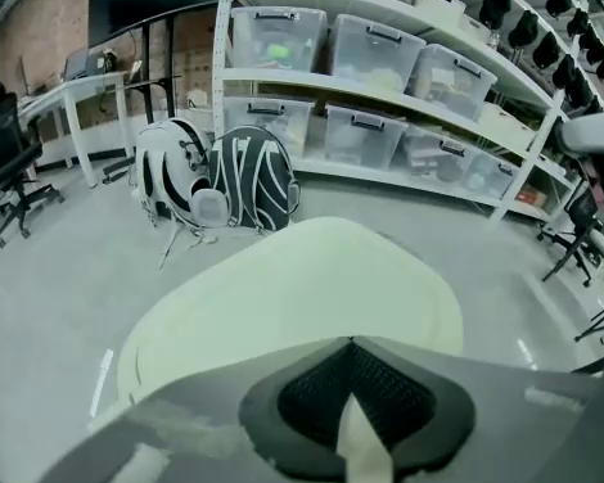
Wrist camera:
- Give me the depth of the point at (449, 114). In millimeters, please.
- Roughly 702 millimeters.
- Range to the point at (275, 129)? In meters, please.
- That's 0.89 meters.
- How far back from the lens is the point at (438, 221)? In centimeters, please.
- Somewhere near 100 centimeters.
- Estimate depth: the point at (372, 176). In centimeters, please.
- Its depth is about 101 centimeters.
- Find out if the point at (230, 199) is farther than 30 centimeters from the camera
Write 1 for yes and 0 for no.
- 1
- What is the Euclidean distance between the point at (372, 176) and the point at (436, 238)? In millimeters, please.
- approx 503 millimeters
